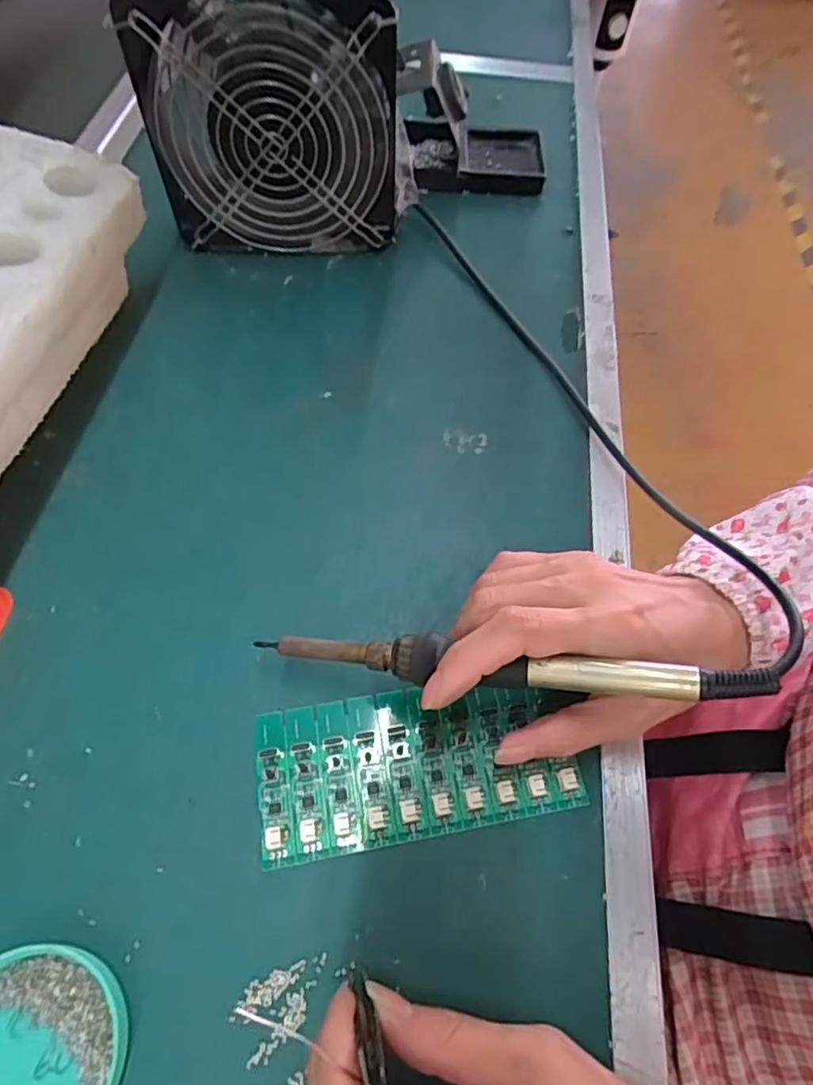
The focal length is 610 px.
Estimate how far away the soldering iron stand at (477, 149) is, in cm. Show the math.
Opposite edges: (431, 39), (431, 191)
Actual span ≈ 12.1 cm
Span in the image = 191 - 39 = 152 px
Distance from the camera = focal length · actual span / span in the image = 610 · 12.1 / 152 = 48.6 cm
